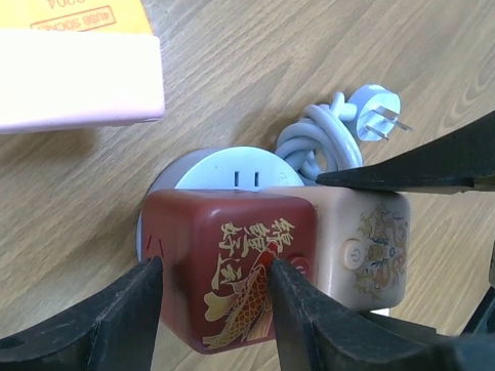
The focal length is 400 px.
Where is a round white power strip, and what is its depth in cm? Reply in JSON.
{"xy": [241, 167], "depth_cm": 20.3}
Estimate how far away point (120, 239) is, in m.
0.208
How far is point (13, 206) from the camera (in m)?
0.181
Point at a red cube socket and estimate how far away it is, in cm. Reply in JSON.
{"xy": [218, 241], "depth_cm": 13.4}
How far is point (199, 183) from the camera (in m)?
0.192
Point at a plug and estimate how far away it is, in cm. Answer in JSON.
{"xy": [377, 106], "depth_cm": 25.2}
